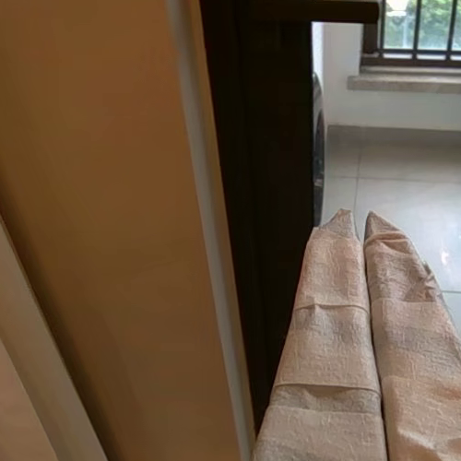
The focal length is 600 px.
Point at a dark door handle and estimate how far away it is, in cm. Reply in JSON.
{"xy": [285, 9], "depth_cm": 47.8}
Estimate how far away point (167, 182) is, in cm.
57.5
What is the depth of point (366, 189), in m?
1.847
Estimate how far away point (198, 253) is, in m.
0.631
